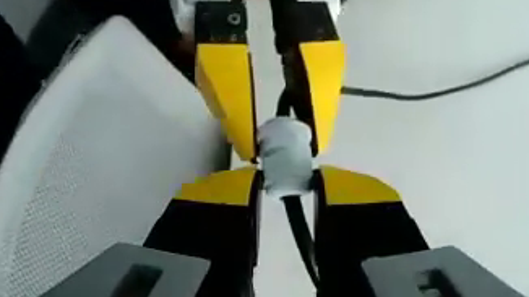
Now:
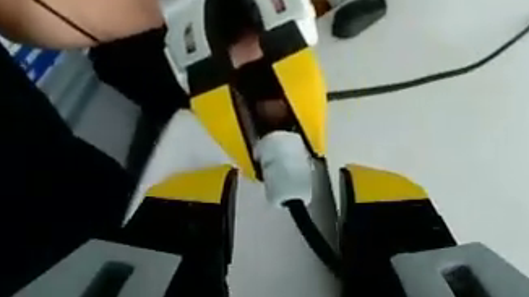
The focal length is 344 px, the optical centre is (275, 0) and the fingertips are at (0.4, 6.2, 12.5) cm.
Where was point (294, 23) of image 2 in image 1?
[326, 6]
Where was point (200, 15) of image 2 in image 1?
out of view
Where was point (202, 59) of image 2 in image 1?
[218, 1]
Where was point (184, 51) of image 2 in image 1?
out of view
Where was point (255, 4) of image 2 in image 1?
out of view
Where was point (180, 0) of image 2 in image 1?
out of view
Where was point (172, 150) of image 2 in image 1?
[97, 56]
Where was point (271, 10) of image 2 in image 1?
out of view
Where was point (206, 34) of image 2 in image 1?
out of view
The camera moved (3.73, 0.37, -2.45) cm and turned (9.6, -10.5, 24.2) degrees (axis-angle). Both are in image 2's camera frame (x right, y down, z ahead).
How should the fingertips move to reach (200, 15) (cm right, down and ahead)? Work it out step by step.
Same point in image 1: out of view, so can't triangulate
Estimated depth ≈ 18.4 cm
Right of the camera = (x - centre x) * depth / focal length = (200 - 275) * 18.4 / 344 = -4.0 cm
Down from the camera = (y - centre y) * depth / focal length = (15 - 0) * 18.4 / 344 = 0.8 cm
Offset = (right, down, depth) - fingertips = (-4.0, 0.8, 18.4) - (0.4, 6.2, 12.5) = (-4.4, -5.4, 5.9) cm
Is that point where the fingertips would close? no
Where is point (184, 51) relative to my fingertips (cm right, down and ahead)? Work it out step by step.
Same point in image 1: out of view, so can't triangulate
Estimated depth ≈ 17.5 cm
Right of the camera ≈ -4.8 cm
Down from the camera ≈ 2.6 cm
Offset = (right, down, depth) - fingertips = (-4.8, 2.6, 17.5) - (0.4, 6.2, 12.5) = (-5.2, -3.6, 5.0) cm
Is that point where the fingertips would close? no
